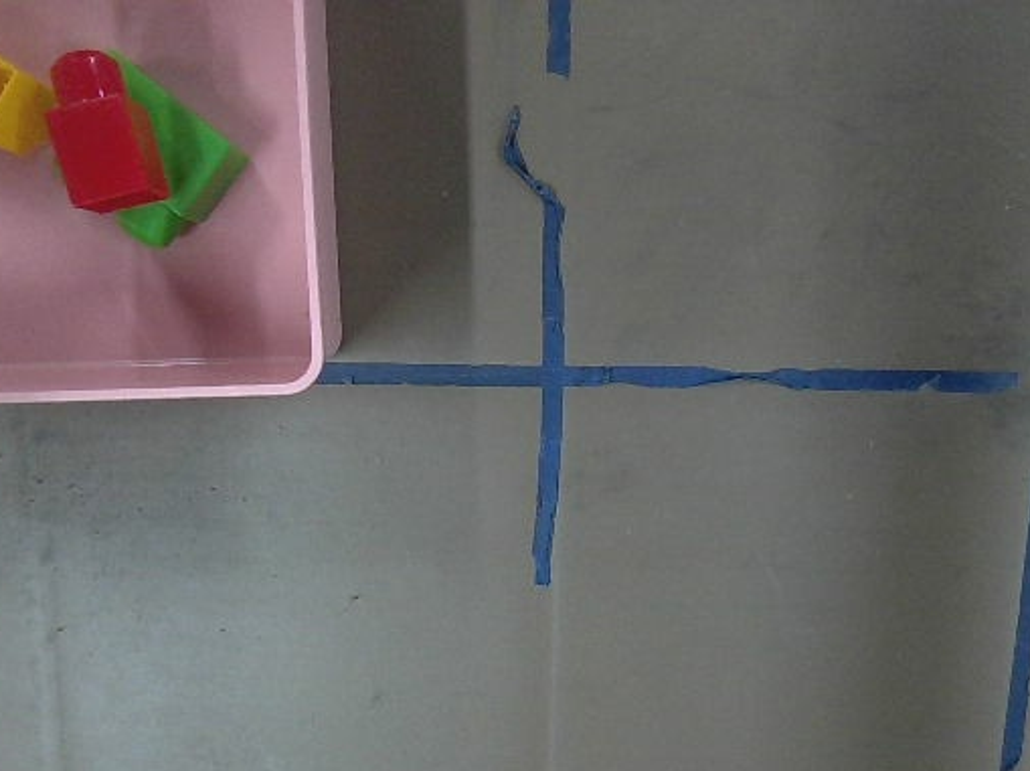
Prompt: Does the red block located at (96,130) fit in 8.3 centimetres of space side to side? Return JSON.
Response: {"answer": true}

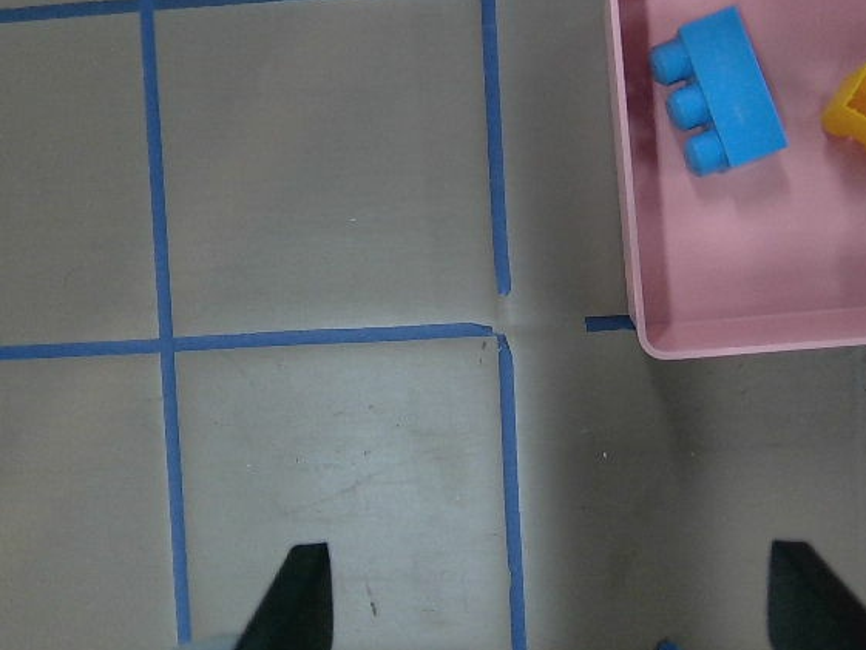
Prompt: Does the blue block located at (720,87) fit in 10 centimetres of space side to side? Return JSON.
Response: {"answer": true}

